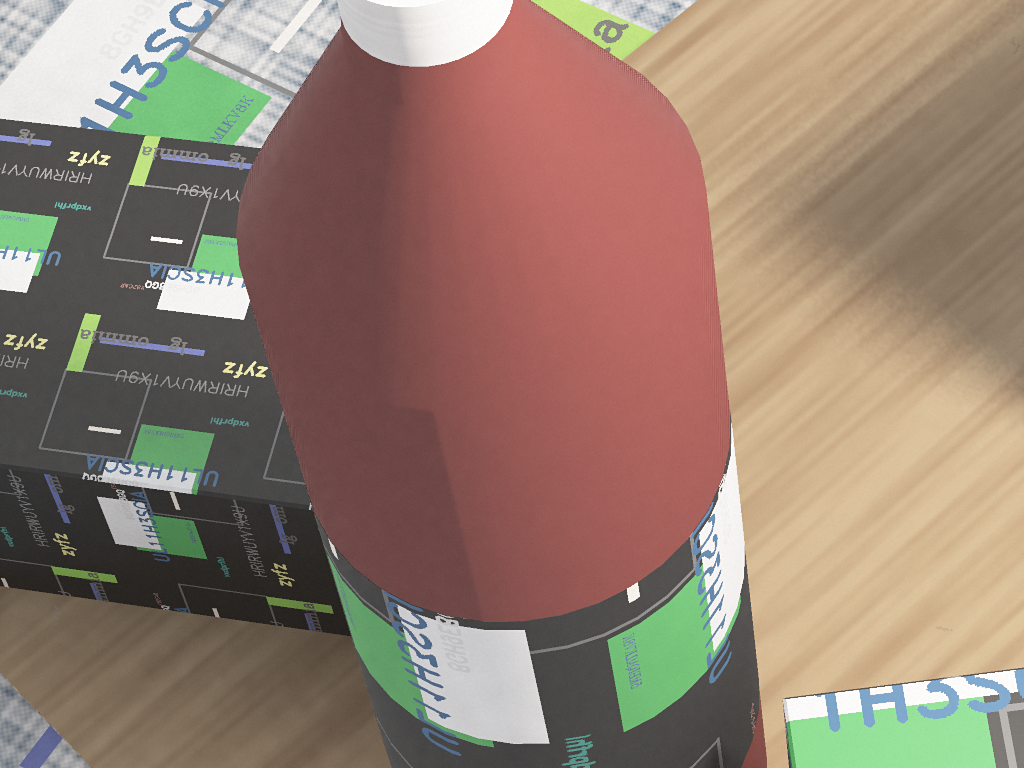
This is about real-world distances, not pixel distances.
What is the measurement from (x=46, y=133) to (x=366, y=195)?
295 millimetres

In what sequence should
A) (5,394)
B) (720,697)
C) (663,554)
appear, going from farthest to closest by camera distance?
1. (5,394)
2. (720,697)
3. (663,554)

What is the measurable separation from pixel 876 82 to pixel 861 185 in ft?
0.11

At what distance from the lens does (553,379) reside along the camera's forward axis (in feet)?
2.06

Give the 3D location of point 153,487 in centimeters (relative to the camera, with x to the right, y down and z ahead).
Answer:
(-8.5, 2.4, 83.1)

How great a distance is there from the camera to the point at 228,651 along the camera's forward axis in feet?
2.87

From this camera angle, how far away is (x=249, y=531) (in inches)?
33.00

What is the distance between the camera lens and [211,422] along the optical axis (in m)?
0.84

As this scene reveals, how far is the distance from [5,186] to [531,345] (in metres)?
0.29

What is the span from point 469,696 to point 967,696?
4.23 inches

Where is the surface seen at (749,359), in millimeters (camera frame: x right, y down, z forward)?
(61, -6, 906)

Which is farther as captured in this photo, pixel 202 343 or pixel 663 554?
pixel 202 343

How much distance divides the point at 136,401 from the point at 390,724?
0.12m

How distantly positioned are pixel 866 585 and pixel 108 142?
220 millimetres

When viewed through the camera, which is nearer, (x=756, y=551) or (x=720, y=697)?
(x=720, y=697)

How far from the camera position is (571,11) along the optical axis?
97.8 centimetres

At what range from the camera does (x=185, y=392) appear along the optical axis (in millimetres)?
844

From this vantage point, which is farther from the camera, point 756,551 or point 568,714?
point 756,551

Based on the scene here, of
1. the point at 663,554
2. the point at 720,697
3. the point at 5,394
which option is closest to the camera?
the point at 663,554

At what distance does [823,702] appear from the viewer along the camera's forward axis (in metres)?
0.75

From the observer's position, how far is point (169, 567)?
86.3 cm

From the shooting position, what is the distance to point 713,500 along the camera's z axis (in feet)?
2.31

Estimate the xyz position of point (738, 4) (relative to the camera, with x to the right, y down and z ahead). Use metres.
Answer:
(0.063, -0.105, 0.970)
